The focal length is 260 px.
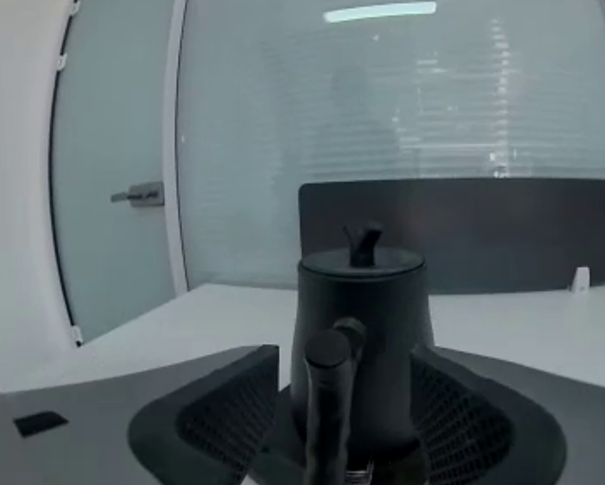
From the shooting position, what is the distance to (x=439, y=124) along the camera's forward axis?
1.532 feet

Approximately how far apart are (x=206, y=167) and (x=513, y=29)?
0.846 metres

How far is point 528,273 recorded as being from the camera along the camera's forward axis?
430 millimetres

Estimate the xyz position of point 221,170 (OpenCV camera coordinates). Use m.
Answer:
(-0.215, -0.186, 0.662)

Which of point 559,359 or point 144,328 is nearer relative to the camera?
point 559,359

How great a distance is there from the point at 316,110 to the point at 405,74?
0.717 ft

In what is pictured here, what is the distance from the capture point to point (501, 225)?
0.434m

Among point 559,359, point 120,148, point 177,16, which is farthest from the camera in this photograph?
point 120,148

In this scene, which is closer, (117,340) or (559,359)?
(559,359)

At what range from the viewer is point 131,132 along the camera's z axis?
78.5 cm

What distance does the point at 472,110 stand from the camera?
436mm

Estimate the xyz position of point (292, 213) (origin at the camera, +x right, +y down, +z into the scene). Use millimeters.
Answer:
(-25, -69, 614)

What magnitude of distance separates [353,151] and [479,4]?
48.3cm

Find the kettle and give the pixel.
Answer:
[360,299]

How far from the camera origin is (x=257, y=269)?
26.57 inches

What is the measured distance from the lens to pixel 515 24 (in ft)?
1.150

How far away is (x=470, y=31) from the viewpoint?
0.395m

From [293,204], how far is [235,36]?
19.59 inches
